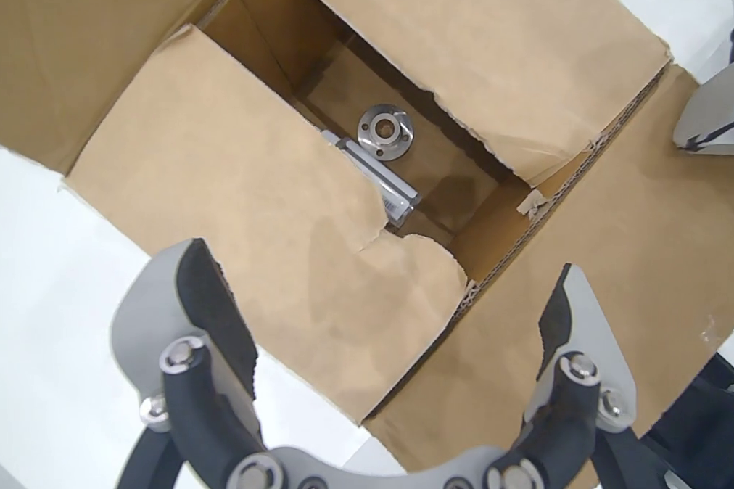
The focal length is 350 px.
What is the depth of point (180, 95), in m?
0.189
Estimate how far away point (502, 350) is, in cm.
19.9
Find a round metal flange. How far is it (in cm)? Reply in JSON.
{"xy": [386, 130], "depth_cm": 35.5}
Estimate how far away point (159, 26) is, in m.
0.188
